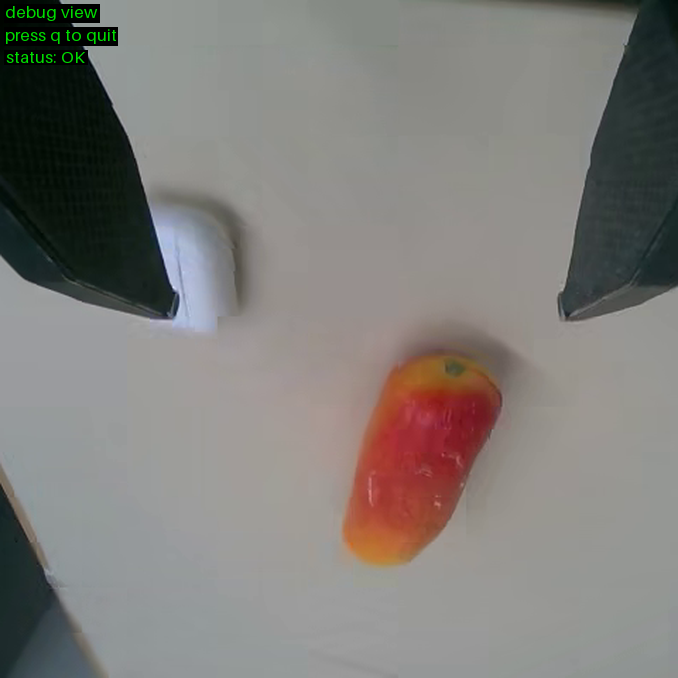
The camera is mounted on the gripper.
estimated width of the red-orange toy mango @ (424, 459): 1.9 inches
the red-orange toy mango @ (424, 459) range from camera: 8.9 inches
